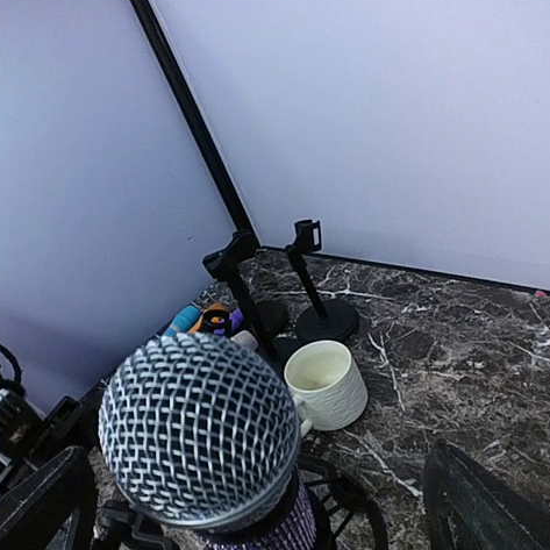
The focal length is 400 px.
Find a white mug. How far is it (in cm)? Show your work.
Position in the image: (312, 366)
Edges: (313, 342), (339, 428)
Size in the image = √((339 - 313)² + (428 - 342)²) = 90 px
Actual size ≈ 12.2 cm
Depth = focal length × actual size / size in the image = 400 × 12.2 / 90 = 54.2 cm
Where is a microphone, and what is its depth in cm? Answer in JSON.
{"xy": [201, 428], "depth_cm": 7.9}
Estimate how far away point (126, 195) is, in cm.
85.2
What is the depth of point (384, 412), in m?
0.493
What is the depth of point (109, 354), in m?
0.872
